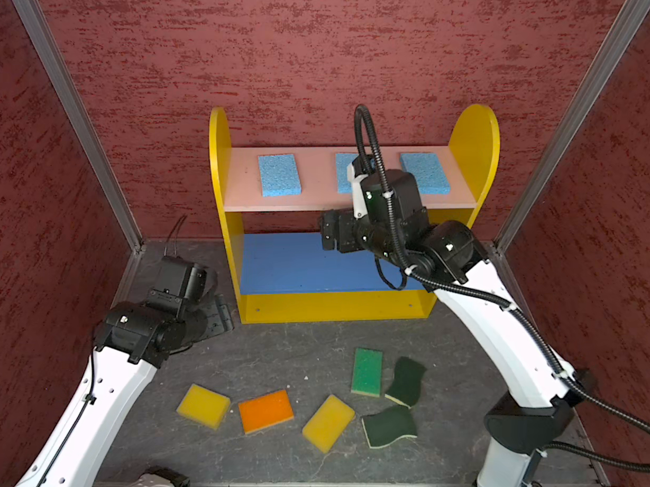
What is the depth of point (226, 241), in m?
0.797
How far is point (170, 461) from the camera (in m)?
0.828
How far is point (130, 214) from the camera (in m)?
1.197
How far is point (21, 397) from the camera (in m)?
0.774
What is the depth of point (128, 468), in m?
0.820
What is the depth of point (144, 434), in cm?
86.0
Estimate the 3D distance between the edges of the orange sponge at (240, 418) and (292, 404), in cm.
12.3
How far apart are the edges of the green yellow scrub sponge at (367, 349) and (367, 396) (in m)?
0.116
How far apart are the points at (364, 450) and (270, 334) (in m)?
0.368
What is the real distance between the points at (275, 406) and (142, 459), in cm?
30.4
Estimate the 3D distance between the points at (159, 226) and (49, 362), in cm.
53.4
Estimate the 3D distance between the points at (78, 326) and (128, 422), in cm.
28.5
